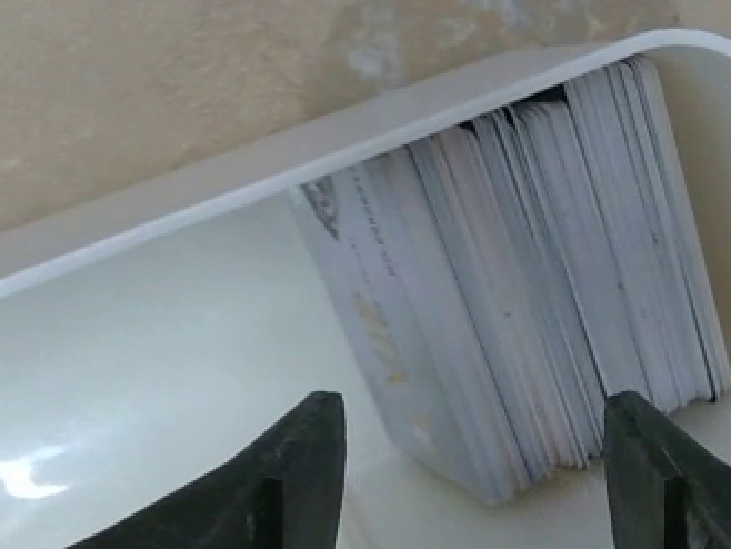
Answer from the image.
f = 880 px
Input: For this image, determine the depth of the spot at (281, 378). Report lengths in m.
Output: 0.236 metres
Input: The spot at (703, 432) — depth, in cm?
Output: 19.9 centimetres
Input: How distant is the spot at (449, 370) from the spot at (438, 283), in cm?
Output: 2.0 centimetres
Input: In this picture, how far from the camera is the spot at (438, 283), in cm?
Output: 18.3 centimetres
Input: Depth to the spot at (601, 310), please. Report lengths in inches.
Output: 7.5 inches
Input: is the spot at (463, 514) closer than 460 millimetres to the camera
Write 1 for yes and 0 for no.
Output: 1
